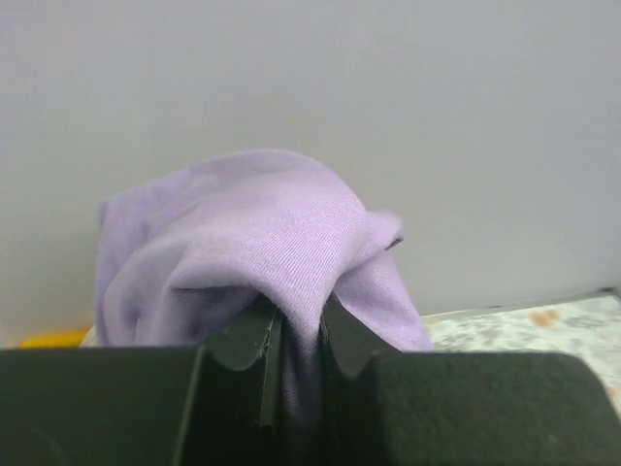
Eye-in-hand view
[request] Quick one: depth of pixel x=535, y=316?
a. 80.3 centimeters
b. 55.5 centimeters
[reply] a
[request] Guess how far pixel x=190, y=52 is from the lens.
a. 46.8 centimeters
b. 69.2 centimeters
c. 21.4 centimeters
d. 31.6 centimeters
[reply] d
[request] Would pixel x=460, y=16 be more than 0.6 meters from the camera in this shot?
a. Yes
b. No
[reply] b
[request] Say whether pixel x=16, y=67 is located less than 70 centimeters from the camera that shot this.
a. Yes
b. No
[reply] a
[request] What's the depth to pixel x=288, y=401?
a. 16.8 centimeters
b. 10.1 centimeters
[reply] b
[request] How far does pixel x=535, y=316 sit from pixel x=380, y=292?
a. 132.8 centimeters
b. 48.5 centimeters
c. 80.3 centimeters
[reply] c
